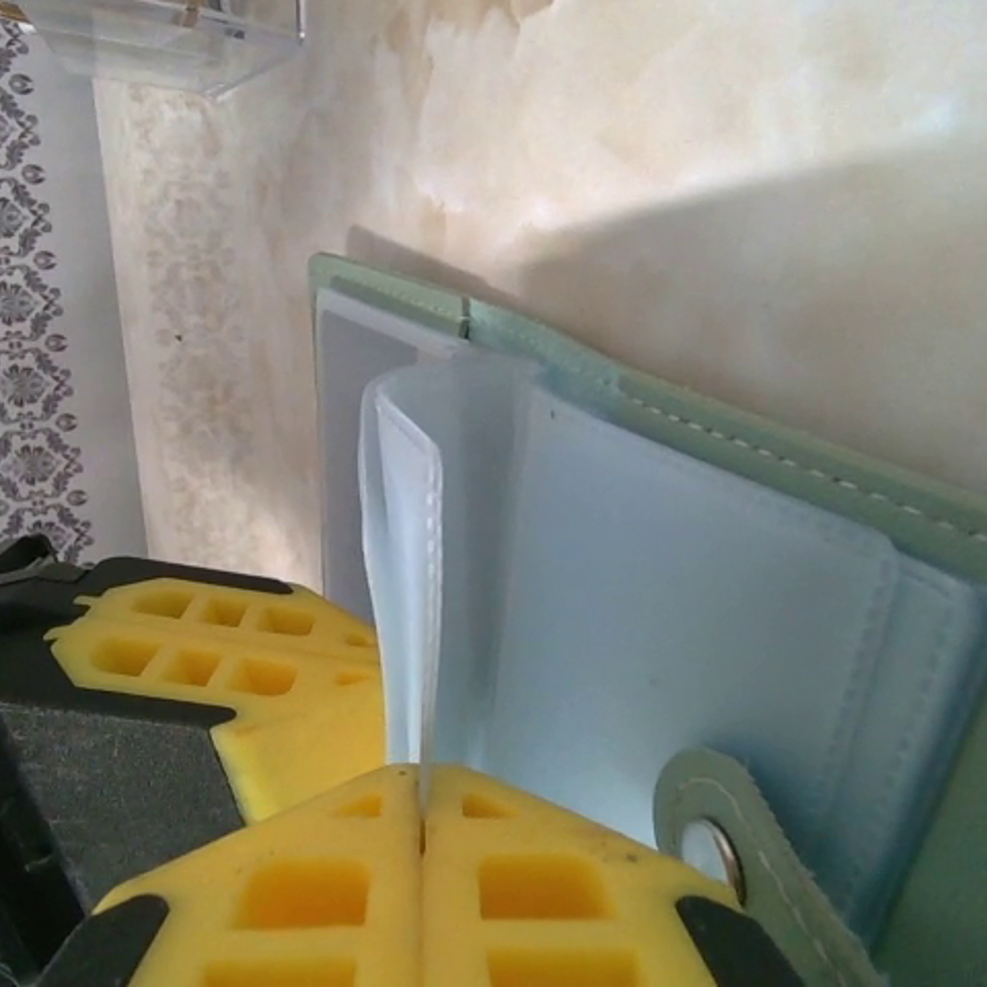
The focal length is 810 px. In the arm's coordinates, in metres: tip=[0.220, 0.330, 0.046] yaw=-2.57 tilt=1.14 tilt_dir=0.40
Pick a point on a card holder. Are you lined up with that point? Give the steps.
Card holder: pixel (601, 605)
Where the gripper would land if lowered vertically: (624, 746)
Gap right in the image ≈ -0.007 m
Gap up in the image ≈ 0.017 m
Image right, in the arm's axes = (cos(yaw), sin(yaw)) = (cos(-2.57), sin(-2.57)) = (-0.841, -0.541)
Image up, in the arm's axes = (-sin(yaw), cos(yaw)) = (0.541, -0.841)
Move = gap right · image right + gap up · image up = -0.007 · (-0.841, -0.541) + 0.017 · (0.541, -0.841) = (0.015, -0.011) m
Goal = tip + move = (0.220, 0.330) + (0.015, -0.011) = (0.235, 0.319) m
Distance to move = √(0.015² + (-0.011)²) = 0.019 m
Lined up (within 0.02 m)? 0.019 < 0.02, so yes
